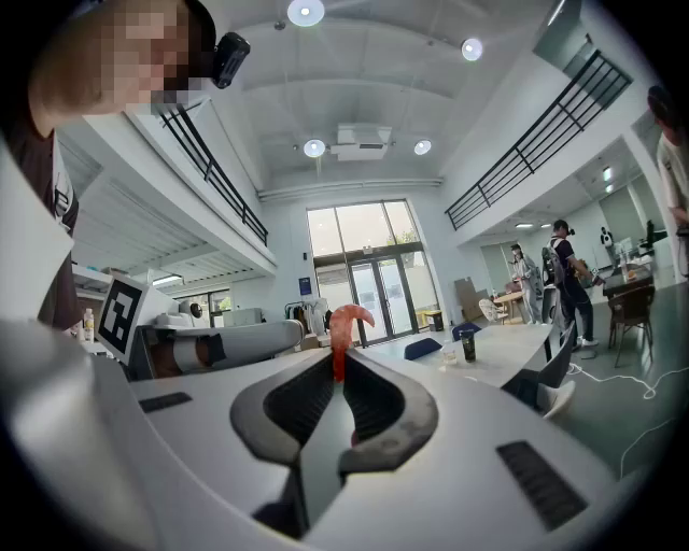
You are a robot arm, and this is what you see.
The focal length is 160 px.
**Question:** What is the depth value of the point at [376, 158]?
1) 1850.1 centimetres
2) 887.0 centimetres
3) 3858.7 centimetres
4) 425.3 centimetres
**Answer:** 4)

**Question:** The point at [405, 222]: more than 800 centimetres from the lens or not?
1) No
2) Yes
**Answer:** 1)

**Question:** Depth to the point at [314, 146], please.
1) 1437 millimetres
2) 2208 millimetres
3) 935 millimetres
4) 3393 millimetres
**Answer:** 4)

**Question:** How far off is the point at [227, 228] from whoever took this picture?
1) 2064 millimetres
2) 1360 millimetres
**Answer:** 1)

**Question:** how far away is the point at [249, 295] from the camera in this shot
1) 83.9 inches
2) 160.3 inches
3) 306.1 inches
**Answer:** 2)

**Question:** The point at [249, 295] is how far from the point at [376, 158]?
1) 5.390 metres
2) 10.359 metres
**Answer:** 1)

